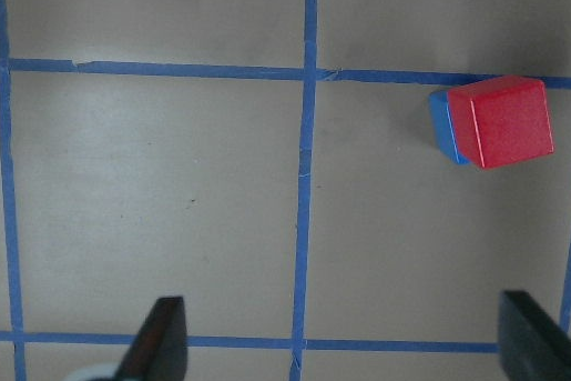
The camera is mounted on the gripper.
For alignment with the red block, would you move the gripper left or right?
right
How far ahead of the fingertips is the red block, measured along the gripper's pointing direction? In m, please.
0.183
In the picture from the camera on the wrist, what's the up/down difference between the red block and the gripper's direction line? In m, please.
up 0.045
